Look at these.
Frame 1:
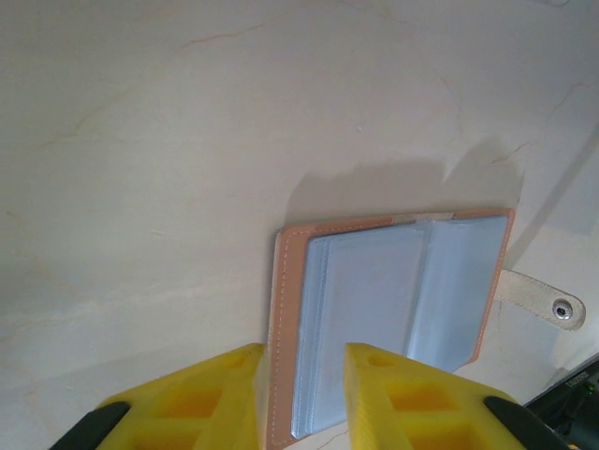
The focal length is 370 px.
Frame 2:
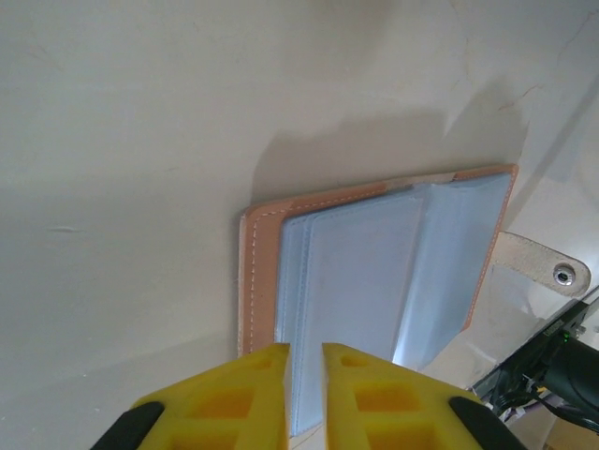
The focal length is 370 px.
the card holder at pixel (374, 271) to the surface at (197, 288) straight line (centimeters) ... 6.6
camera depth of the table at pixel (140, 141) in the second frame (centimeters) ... 8.2
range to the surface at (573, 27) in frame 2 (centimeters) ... 18.2
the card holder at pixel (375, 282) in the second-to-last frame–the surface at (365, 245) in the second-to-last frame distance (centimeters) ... 2.0
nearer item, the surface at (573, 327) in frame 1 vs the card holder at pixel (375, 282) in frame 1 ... card holder at pixel (375, 282) in frame 1
